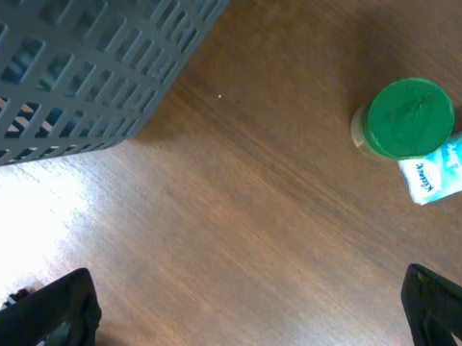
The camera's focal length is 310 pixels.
Relative to the gripper's fingertips, the closer of the grey basket located at [63, 66] and the green-lidded jar is the grey basket.
direction to move the grey basket located at [63, 66] to reach the teal pouch, left or right: right
the on-screen vertical direction for getting the teal pouch to the grey basket located at [63, 66] is up
In distance from the camera, the grey basket located at [63, 66] compared with the teal pouch is closer.
